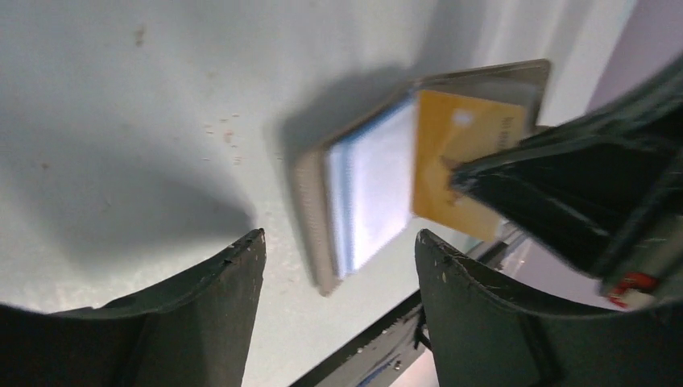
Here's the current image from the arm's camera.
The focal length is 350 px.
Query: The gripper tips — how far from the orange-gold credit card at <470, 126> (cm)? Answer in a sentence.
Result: Distance from the claw tips to the orange-gold credit card at <470, 126> is estimated at 8.8 centimeters.
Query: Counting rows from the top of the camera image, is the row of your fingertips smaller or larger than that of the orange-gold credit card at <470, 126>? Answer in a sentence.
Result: The row number is larger for the fingertips.
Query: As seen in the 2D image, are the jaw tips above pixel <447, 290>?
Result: Yes.
